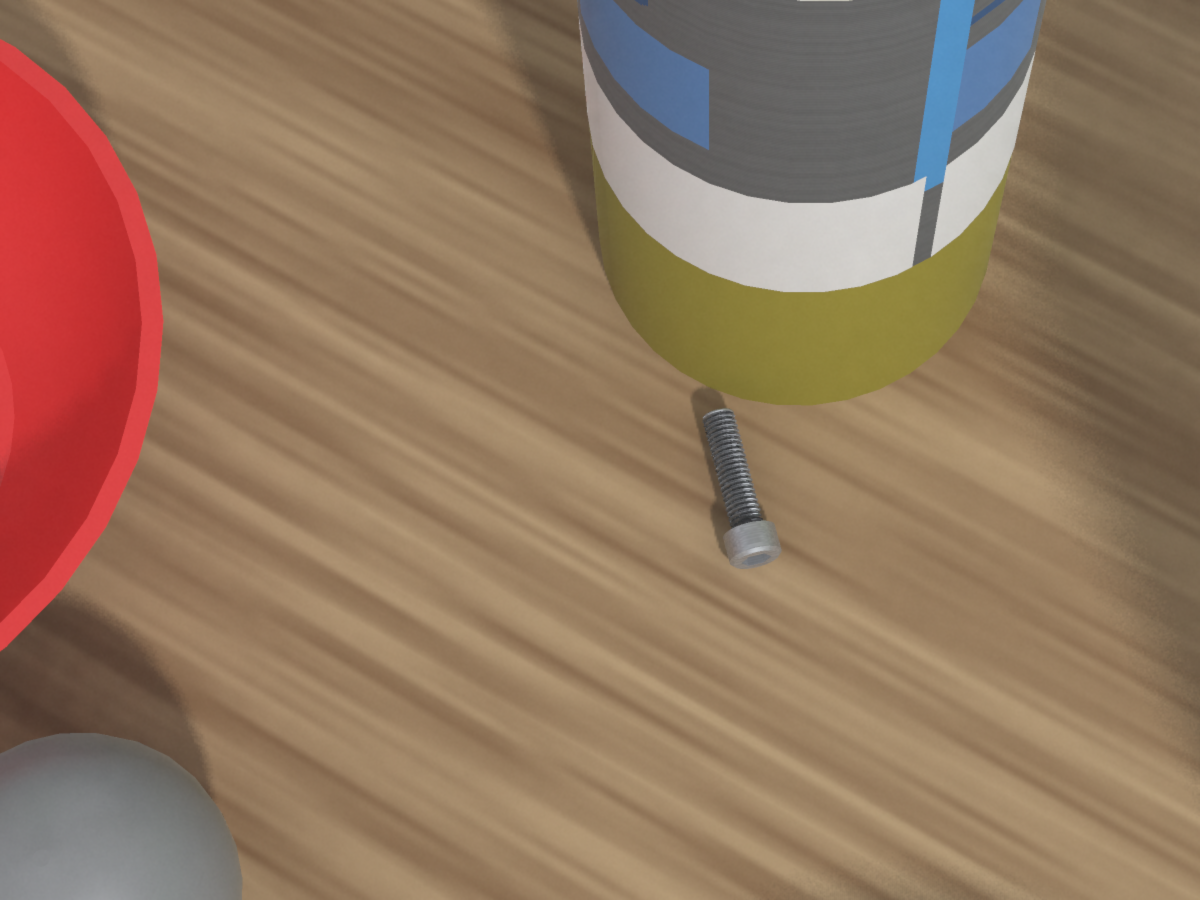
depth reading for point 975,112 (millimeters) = 331
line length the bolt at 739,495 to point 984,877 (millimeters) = 64
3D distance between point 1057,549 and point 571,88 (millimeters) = 105
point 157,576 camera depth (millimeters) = 394
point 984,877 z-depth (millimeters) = 372
